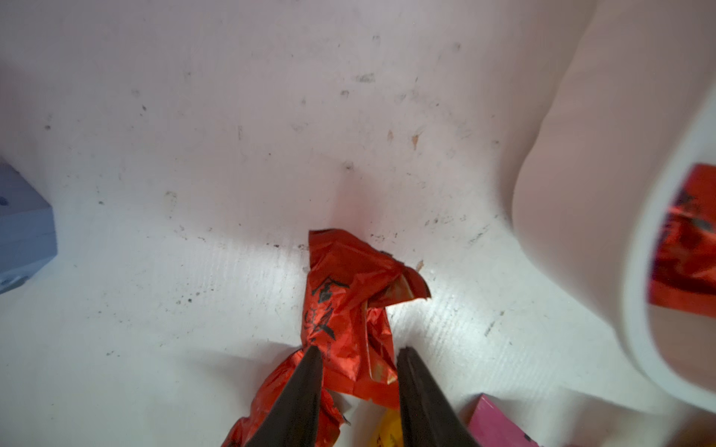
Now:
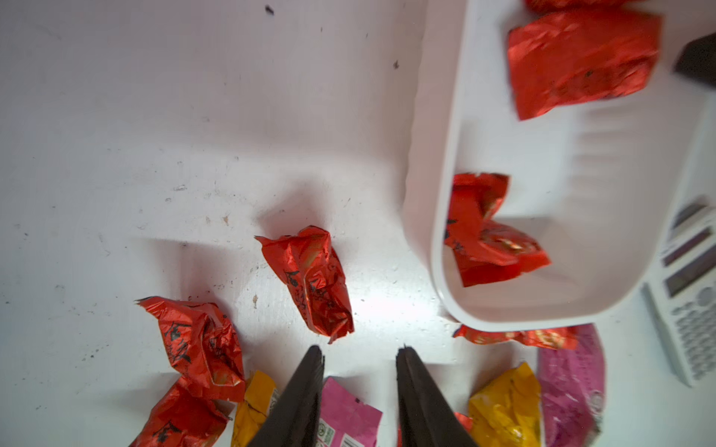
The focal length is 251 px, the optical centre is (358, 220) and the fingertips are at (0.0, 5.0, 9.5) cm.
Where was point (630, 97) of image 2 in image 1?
out of view
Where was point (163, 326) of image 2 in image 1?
[314, 279]
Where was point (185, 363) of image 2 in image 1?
[327, 338]
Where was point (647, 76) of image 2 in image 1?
out of view
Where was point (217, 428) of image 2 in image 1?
[331, 432]
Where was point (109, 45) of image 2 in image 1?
out of view
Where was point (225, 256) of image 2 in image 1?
[398, 196]
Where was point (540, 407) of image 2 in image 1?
out of view
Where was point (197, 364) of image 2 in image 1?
[343, 343]
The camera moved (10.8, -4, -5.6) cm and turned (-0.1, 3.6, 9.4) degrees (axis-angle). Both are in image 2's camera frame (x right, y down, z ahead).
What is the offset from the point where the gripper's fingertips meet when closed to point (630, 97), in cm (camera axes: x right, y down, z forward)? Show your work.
Same point in image 1: out of view, so can't triangulate
Estimated depth ≈ 17.2 cm
Right of the camera ≈ 18.8 cm
Down from the camera ≈ -7.9 cm
From the fingertips = (right, down, depth) − fingertips = (18.8, -7.9, 17.2) − (0.0, 5.0, 9.5) = (18.8, -12.9, 7.7) cm
Would the fingertips close on that exact spot? no
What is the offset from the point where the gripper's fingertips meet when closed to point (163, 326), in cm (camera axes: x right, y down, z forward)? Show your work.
Same point in image 1: (314, 279)
Lens distortion: small
Corrected for the turn = (314, 279) rotated by (0.1, -3.6, -9.4) degrees = (308, 287)
Parallax in x = 308 − 163 = 145 px
Pixels from centre = 308 − 358 = -50 px
Depth = (focal length × move right − pixels from centre × move ahead) / parallax = (251 × 10.8 − (-50) × (-5.6)) / 145 = (2710.8 − 280) / 145 = 2430.8 / 145 = 16.8 cm
Right of the camera ≈ -13.1 cm
Down from the camera ≈ 6.7 cm
From the fingertips = (right, down, depth) − fingertips = (-13.1, 6.7, 16.8) − (0.0, 5.0, 9.5) = (-13.1, 1.7, 7.3) cm
Would the fingertips close on that exact spot? no
